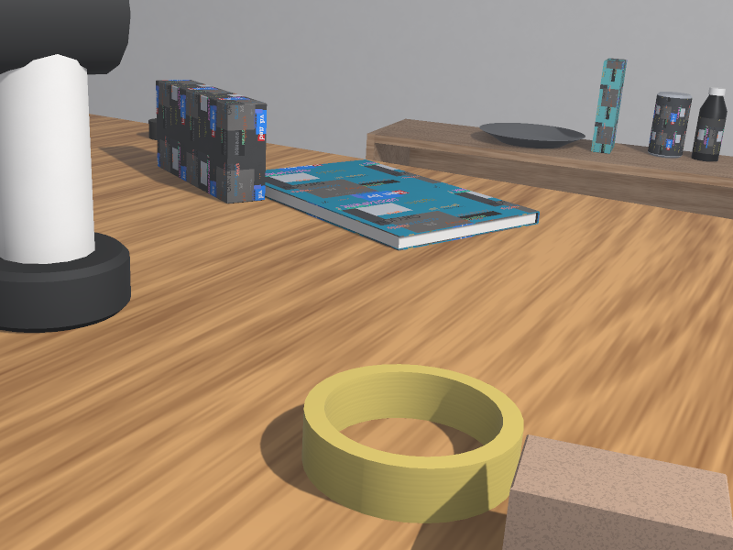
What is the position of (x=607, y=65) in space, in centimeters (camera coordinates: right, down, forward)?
(46.2, -40.2, 167.8)

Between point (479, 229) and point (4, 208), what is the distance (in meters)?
0.38

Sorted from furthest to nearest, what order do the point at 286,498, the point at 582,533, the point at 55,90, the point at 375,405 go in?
the point at 55,90 > the point at 375,405 > the point at 286,498 > the point at 582,533

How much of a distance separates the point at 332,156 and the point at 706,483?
0.76m

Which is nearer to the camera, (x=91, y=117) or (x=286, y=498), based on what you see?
(x=286, y=498)

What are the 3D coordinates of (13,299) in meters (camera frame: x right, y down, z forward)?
(-0.191, 0.013, 0.473)

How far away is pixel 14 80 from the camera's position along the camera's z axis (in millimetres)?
455

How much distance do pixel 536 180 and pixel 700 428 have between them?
1.55 m

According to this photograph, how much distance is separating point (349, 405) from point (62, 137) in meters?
0.22

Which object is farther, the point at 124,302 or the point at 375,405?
the point at 124,302

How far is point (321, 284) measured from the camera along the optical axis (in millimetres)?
587

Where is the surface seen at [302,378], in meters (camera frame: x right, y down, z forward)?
(-0.033, 0.053, 0.450)

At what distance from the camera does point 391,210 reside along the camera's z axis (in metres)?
0.74

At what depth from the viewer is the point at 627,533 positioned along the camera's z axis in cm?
28.0

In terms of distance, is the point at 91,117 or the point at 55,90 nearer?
the point at 55,90

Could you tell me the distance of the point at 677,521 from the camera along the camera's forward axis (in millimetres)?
275

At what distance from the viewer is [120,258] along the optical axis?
51.0 cm

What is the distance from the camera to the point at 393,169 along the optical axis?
35.50 inches

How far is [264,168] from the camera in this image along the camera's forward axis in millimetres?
784

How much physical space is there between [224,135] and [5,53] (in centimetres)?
32.5

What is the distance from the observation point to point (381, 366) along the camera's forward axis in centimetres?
41.2

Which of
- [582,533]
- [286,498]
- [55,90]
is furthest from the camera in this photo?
[55,90]

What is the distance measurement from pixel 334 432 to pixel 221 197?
1.534 feet
